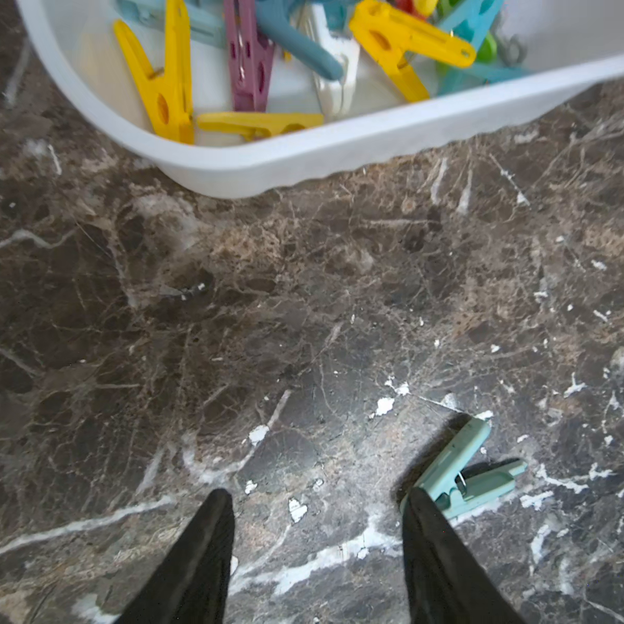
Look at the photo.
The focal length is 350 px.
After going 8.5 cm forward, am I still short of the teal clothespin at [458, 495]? no
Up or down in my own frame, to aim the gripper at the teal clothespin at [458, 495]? down
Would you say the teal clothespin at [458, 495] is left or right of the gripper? right
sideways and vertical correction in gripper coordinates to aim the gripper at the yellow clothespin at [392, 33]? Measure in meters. right 0.033, up 0.120
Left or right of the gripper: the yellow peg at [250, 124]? left
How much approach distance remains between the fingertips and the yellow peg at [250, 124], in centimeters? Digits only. 10.5
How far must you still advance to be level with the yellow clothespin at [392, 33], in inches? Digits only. 4.8
